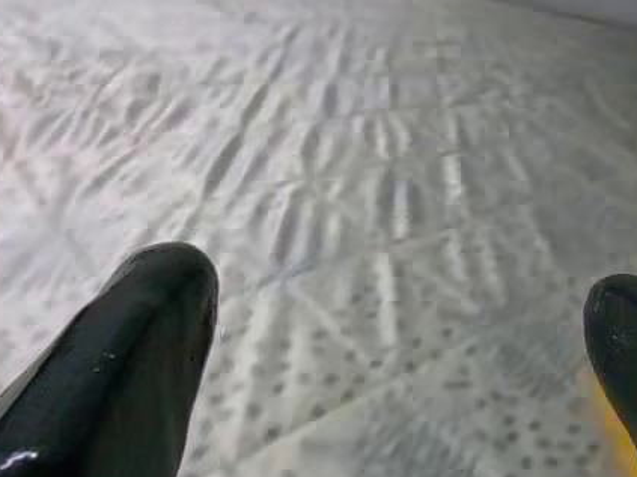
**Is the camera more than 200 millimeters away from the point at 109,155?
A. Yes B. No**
A

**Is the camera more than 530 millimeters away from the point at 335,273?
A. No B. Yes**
A

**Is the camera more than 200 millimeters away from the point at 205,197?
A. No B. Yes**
B

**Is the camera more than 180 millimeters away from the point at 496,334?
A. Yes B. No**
A

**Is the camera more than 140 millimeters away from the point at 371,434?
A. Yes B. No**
A

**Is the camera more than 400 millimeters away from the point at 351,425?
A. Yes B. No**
B

